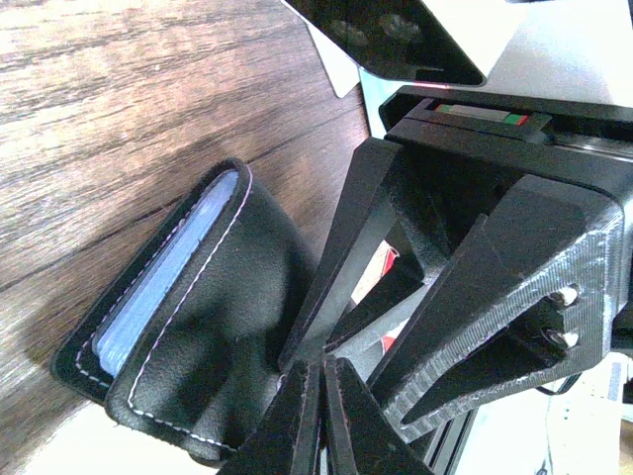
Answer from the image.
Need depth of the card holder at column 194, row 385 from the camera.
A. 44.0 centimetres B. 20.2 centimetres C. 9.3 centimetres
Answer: C.
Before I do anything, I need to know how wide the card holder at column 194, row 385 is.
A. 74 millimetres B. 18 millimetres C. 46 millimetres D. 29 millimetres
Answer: A.
